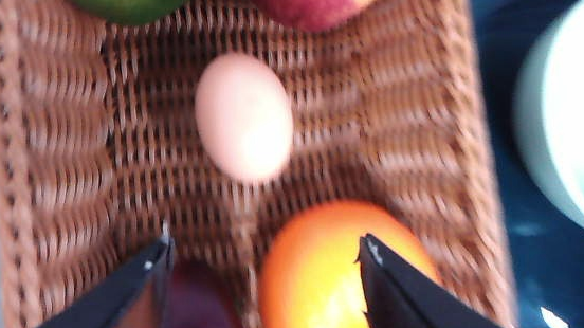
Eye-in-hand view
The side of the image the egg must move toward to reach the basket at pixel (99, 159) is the left.
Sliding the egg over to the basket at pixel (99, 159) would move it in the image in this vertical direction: down.
